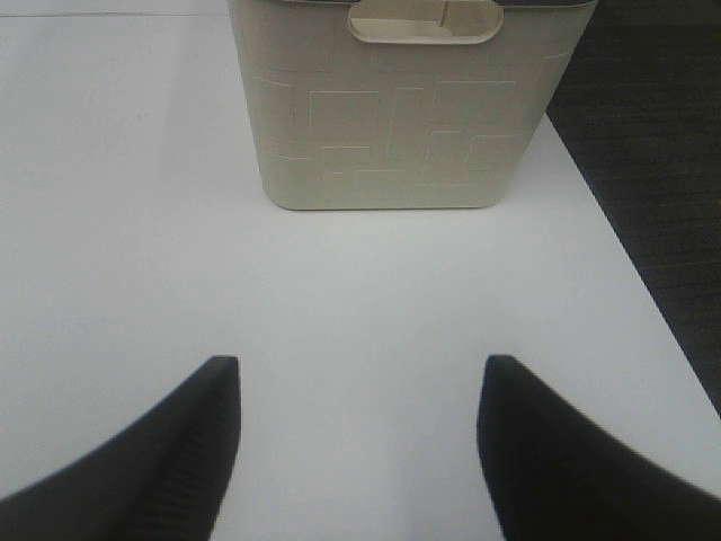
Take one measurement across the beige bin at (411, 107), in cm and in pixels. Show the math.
Real size ~ 18.9 cm
Edges: (247, 105), (546, 105)
Size in pixels = 546 - 247 = 299 px
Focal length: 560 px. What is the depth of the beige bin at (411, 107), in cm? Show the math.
Distance from the camera = focal length * real size / size in pixels = 560 * 18.9 / 299 = 35.4 cm
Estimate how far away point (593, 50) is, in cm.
211.1
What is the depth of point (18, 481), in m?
0.295
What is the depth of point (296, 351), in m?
0.354
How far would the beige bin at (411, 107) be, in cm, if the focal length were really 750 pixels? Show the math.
Distance from the camera = focal length * real size / size in pixels = 750 * 18.9 / 299 = 47.4 cm
